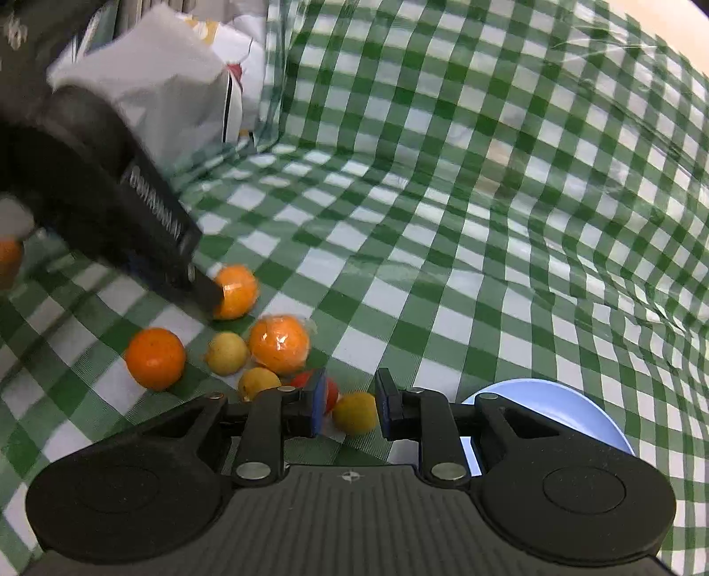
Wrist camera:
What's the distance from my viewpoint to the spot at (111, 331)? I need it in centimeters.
approx. 18.9 cm
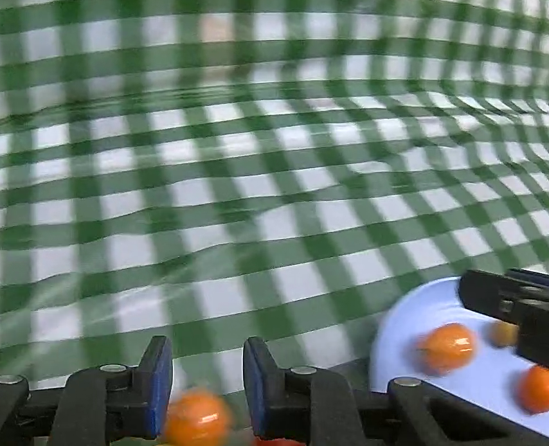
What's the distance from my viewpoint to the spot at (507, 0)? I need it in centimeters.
approx. 58.3 cm
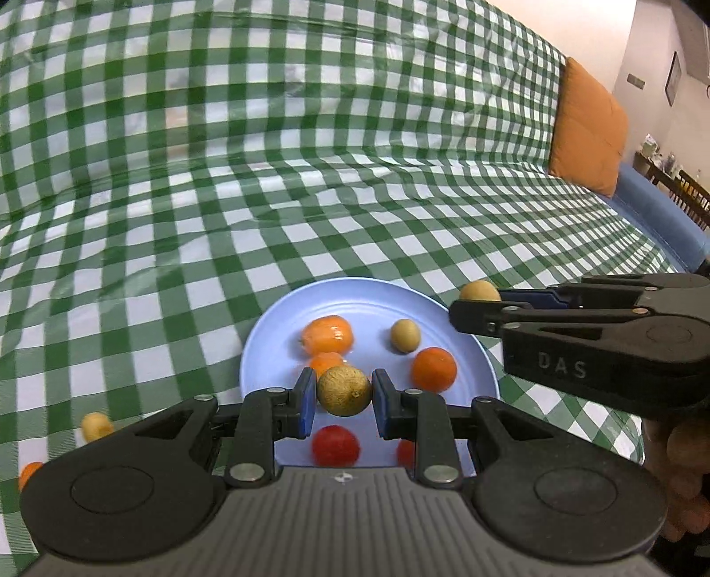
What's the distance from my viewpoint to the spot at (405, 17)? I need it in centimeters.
approx. 43.7 cm
